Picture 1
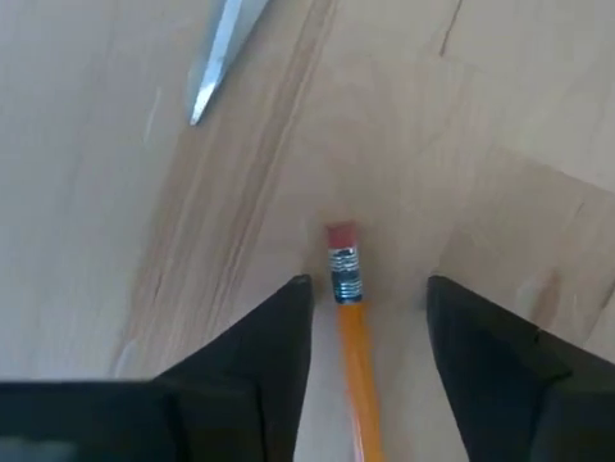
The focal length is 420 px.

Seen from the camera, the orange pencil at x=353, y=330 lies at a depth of 105 millimeters.
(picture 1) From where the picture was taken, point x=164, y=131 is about 100 millimeters away.
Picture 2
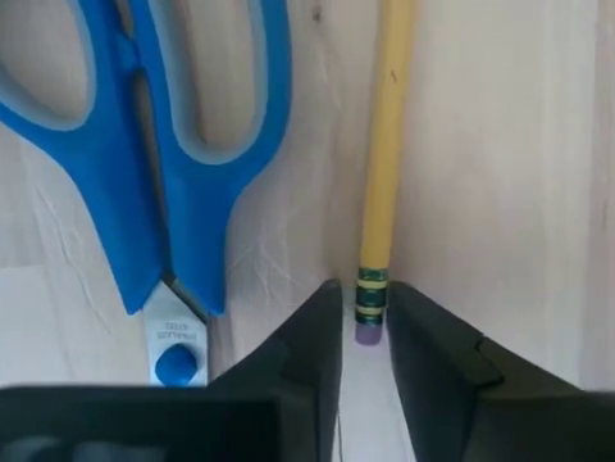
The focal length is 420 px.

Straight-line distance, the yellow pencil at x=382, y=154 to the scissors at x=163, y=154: 48 millimeters.
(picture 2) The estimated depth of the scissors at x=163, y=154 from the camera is 90 millimeters.
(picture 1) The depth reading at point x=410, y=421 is 114 millimeters.
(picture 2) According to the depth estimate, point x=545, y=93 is 92 millimeters from the camera.
